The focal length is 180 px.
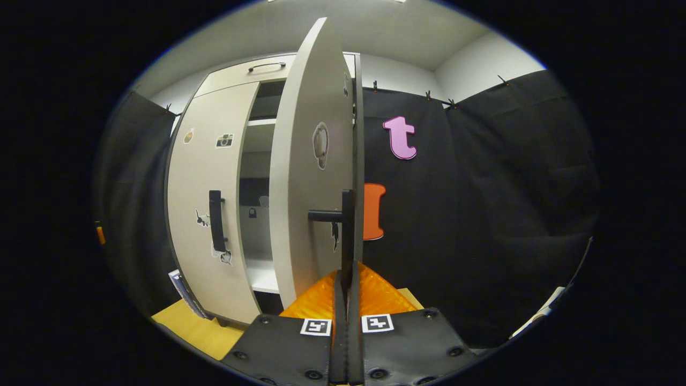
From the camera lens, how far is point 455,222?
0.753m

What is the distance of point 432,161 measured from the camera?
75.8 centimetres

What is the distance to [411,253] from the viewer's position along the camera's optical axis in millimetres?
753

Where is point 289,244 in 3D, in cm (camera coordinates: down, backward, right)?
(3.3, -9.8, -3.4)

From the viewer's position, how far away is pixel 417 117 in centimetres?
75.9

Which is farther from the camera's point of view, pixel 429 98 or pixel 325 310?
pixel 429 98

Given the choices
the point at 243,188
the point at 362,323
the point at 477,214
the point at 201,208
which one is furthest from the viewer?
the point at 477,214

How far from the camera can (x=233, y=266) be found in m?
0.261

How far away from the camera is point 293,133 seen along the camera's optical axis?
10.0 centimetres

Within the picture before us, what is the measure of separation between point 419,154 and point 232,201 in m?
0.793

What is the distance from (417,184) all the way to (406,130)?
11.98 inches

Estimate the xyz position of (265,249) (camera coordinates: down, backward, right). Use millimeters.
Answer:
(210, -544, -281)

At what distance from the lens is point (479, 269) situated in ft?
2.242

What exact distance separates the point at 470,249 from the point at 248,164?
1.145 metres

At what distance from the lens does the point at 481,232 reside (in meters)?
0.720

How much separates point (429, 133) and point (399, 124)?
17.7 cm

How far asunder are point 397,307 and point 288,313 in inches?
2.30

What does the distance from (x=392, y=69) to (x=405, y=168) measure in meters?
1.070

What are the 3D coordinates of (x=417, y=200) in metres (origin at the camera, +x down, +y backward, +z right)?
(0.016, -0.755, 0.345)

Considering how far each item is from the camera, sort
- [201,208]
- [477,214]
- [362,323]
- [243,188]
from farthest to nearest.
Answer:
[477,214], [243,188], [201,208], [362,323]

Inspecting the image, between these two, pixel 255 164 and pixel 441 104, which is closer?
pixel 255 164

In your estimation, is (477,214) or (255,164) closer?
(255,164)

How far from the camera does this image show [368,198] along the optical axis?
744mm
